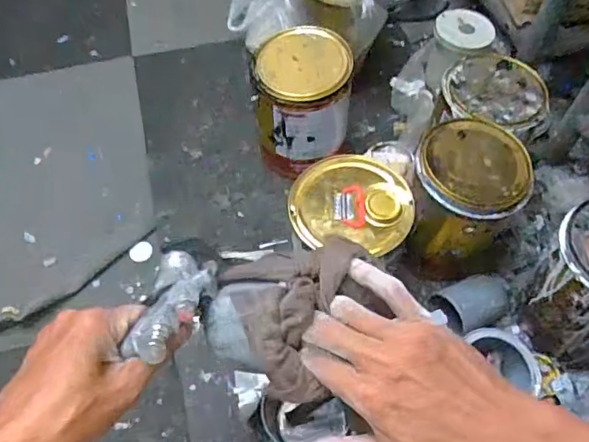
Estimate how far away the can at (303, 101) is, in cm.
87.9
